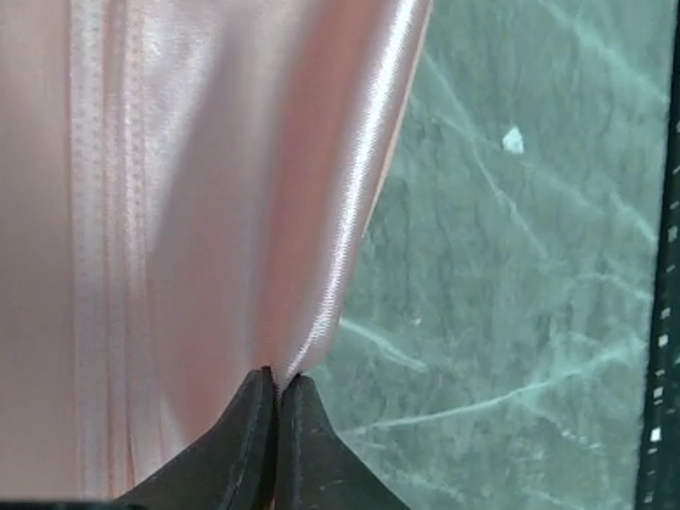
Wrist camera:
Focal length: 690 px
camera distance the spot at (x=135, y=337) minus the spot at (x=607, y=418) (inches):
-3.4
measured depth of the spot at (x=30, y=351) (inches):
6.4
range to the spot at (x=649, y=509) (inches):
10.8
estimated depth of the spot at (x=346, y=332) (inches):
8.2
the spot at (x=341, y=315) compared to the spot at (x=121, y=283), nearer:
spot at (x=121, y=283)
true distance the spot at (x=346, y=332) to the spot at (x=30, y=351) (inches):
3.5
